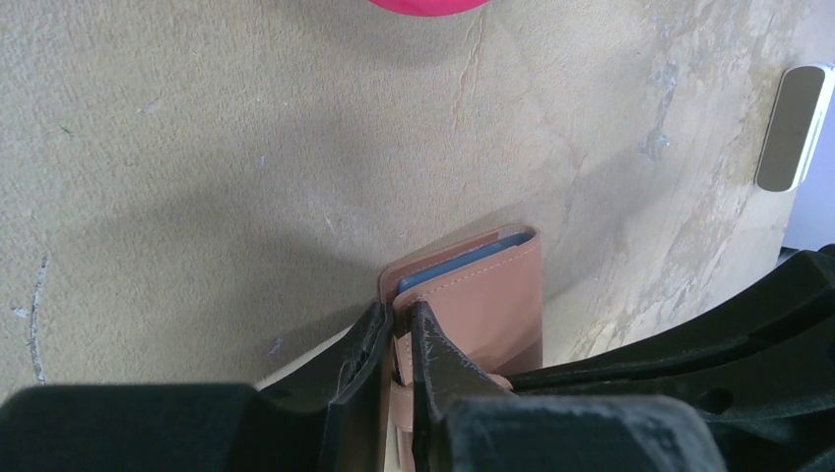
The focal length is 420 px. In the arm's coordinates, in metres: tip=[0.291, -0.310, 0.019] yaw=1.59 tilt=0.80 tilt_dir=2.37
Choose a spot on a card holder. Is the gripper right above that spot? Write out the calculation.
Card holder: at (482, 297)
Where the gripper would land: (384, 299)
Gap right in the image ≈ 0.037 m
Gap up in the image ≈ -0.004 m
Image right, in the arm's axes = (cos(yaw), sin(yaw)) = (cos(1.59), sin(1.59)) = (-0.019, 1.000)
Image up, in the arm's axes = (-sin(yaw), cos(yaw)) = (-1.000, -0.019)
Move = gap right × image right + gap up × image up = 0.037 × (-0.019, 1.000) + (-0.004) × (-1.000, -0.019) = (0.003, 0.037) m
Target = tip + move = (0.291, -0.310) + (0.003, 0.037) = (0.294, -0.273) m
Length of the move = √(0.003² + 0.037²) = 0.037 m
Lined up (within 0.02 m)? 0.037 ≥ 0.02, so no
